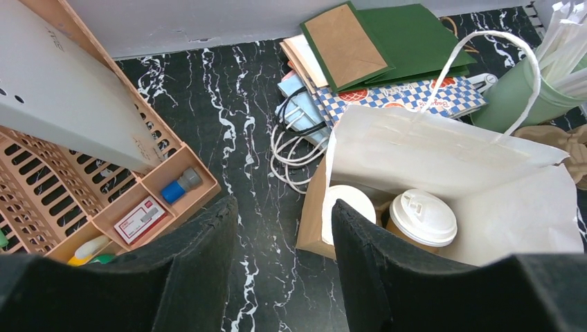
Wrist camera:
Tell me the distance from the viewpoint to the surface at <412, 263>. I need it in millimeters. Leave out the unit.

71

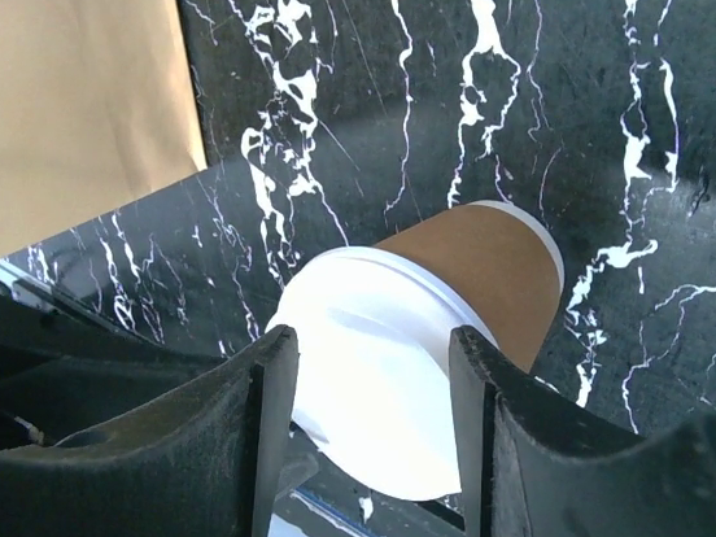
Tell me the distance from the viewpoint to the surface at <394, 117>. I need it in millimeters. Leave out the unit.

246

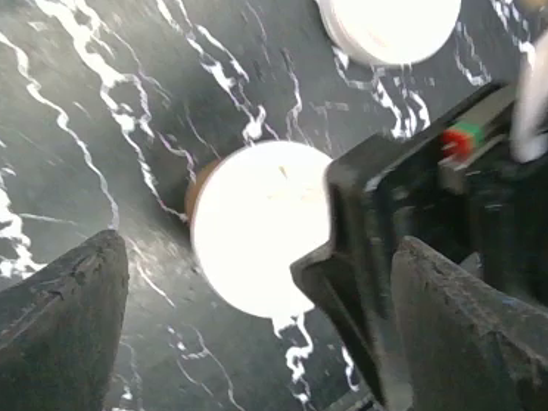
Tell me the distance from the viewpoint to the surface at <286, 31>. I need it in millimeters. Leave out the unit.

407

